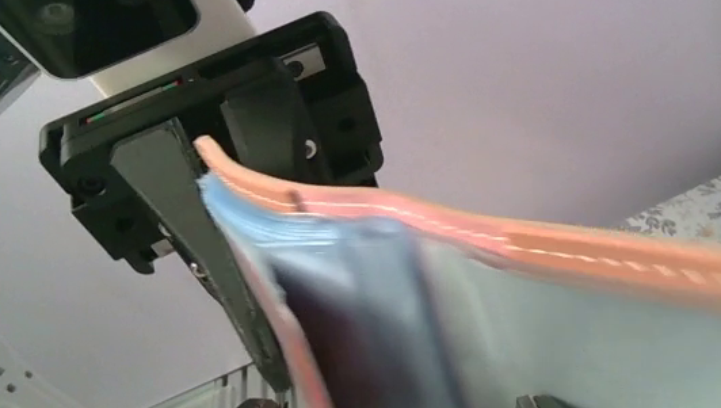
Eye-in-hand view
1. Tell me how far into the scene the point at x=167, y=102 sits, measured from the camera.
Looks like 17.4 centimeters.
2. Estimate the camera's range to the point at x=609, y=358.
Approximately 7.6 centimeters.
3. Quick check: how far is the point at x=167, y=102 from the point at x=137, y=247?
Roughly 5.2 centimeters in a straight line.
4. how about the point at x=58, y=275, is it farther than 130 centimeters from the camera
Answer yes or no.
No.
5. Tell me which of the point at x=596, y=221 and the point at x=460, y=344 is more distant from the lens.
I'd go with the point at x=596, y=221.
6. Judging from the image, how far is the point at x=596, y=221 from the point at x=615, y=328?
Just about 75.5 centimeters.
